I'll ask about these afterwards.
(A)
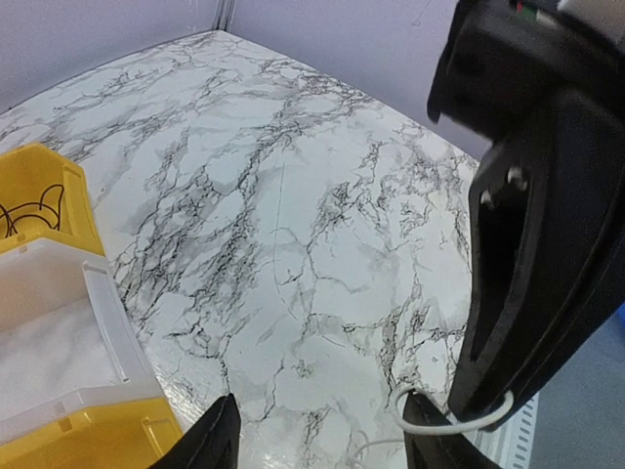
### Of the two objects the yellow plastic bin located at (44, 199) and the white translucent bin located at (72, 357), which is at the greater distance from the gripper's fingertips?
the yellow plastic bin

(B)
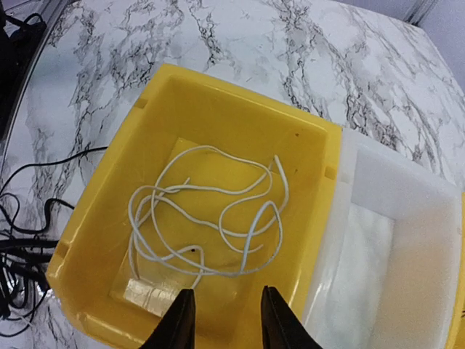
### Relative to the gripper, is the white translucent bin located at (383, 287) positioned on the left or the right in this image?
right

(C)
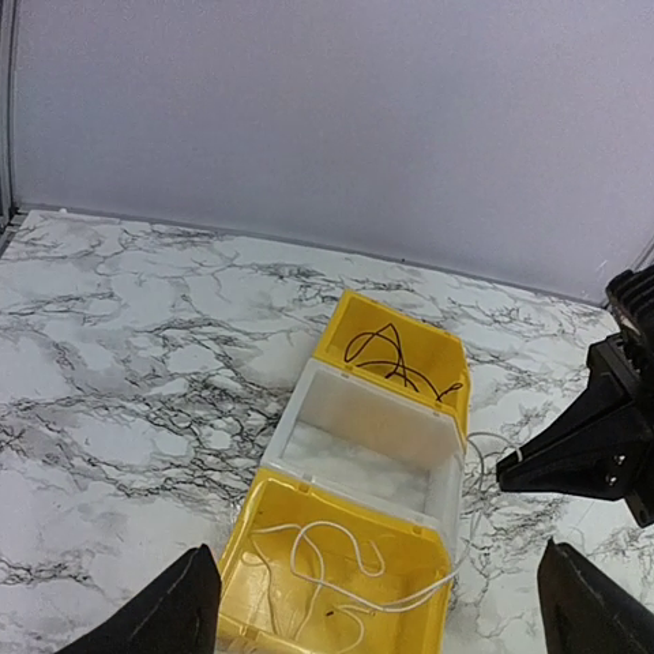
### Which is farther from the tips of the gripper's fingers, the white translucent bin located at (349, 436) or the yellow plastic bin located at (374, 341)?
the yellow plastic bin

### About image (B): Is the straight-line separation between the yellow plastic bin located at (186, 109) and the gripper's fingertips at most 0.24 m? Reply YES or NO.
YES

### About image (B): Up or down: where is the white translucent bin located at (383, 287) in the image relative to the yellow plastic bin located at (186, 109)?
down

